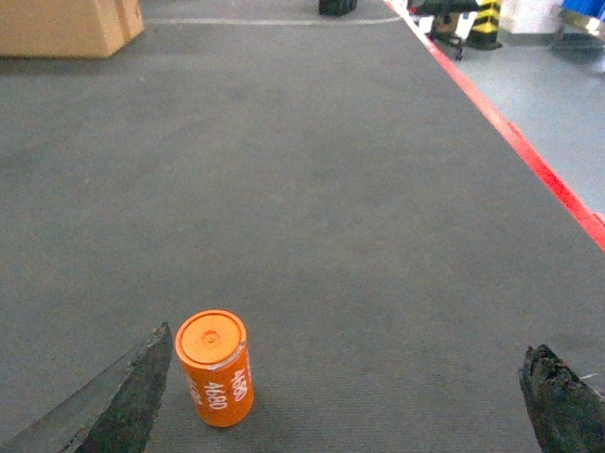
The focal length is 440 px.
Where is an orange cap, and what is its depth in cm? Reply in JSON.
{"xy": [211, 339], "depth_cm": 27.5}
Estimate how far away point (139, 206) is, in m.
0.53
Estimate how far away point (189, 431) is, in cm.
31.0
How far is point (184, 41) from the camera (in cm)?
110.7
